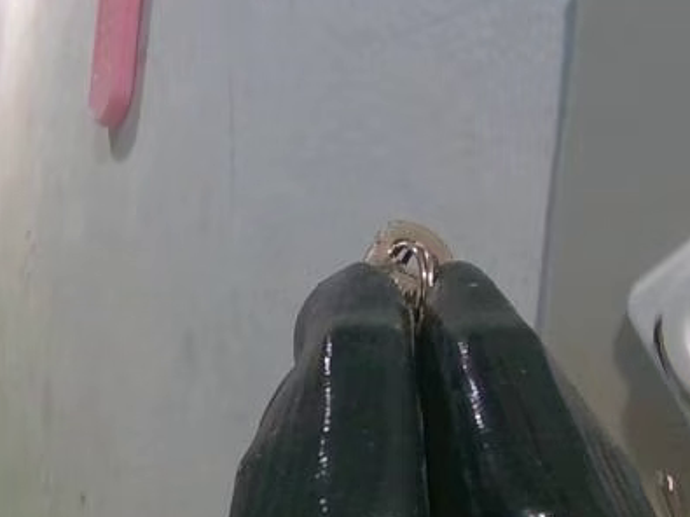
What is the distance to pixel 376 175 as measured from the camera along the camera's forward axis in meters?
0.242

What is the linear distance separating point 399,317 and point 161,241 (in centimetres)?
37.4

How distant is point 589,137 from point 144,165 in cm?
37.0

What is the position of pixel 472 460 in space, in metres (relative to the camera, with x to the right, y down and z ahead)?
(0.011, 0.018, 0.063)

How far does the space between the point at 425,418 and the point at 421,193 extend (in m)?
0.151

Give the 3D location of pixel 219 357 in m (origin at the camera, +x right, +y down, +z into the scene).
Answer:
(-0.060, 0.047, 0.341)

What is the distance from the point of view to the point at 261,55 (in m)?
0.332

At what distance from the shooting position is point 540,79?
0.182 meters

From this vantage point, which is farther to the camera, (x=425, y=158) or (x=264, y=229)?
(x=264, y=229)

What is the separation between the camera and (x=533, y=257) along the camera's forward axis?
0.177m

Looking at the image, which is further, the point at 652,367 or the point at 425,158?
the point at 425,158

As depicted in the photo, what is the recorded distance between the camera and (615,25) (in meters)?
0.160

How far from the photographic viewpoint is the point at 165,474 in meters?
0.389

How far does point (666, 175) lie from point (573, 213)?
0.025 m

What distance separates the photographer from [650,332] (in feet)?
0.460

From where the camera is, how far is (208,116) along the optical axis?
382 mm

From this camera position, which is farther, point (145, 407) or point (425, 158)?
point (145, 407)

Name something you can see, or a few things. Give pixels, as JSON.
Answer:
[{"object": "metal ring", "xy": [409, 255]}]
